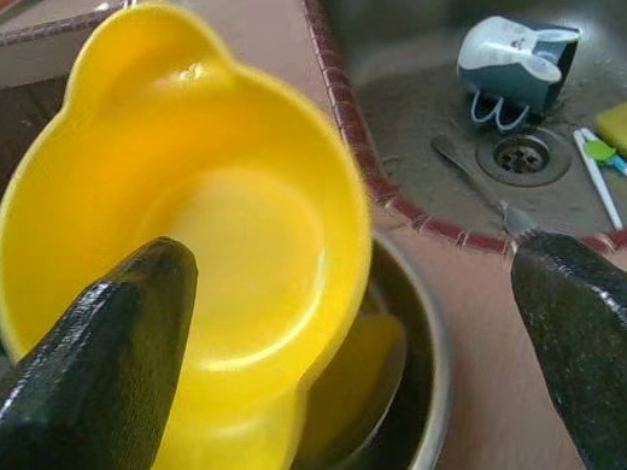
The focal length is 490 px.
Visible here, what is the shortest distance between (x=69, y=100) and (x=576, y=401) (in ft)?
0.517

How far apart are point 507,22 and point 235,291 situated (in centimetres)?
41.9

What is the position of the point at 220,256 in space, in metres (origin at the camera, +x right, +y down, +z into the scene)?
(-0.032, 0.007, 0.169)

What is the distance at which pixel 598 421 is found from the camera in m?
0.074

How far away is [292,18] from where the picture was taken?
354 millimetres

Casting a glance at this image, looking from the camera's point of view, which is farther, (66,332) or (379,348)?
(379,348)

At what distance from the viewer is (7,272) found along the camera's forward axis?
14.7 centimetres

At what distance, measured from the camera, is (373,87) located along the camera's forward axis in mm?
531

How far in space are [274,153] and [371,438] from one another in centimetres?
10.1

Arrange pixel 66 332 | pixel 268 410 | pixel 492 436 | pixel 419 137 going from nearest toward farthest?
pixel 66 332
pixel 268 410
pixel 492 436
pixel 419 137

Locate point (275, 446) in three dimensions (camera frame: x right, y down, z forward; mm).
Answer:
(-10, 56, 130)

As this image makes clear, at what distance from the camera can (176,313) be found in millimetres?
89

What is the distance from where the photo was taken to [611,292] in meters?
0.071

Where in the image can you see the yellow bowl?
[198, 248]

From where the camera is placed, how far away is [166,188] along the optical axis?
0.578 ft

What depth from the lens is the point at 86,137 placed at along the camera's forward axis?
0.530 ft

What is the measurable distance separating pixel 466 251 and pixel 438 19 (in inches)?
15.75

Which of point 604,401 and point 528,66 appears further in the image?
point 528,66
